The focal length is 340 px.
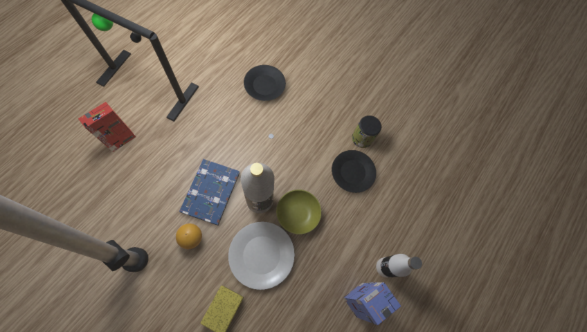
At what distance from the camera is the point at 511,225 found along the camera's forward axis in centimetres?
112.4

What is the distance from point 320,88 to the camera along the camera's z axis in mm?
1250

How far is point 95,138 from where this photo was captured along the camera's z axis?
112.3 cm

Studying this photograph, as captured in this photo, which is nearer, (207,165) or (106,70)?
(207,165)

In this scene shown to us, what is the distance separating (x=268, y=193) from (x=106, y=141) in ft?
1.843

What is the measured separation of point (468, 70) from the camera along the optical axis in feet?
4.346

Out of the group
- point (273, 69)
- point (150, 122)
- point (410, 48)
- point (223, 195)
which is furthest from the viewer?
point (410, 48)

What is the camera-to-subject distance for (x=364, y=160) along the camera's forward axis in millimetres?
1153

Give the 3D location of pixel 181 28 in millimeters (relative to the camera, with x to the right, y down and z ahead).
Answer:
(-432, -533, 1297)

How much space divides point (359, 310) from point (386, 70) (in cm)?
87.3

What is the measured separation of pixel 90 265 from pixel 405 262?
2.945 feet

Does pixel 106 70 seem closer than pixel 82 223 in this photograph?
No

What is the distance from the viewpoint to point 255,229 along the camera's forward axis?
41.22 inches

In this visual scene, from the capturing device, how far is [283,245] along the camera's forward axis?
103.9 cm

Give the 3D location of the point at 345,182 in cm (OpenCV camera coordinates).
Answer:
(17.3, 5.5, 112.6)

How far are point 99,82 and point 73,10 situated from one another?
28.1 cm

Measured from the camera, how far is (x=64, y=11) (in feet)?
4.213
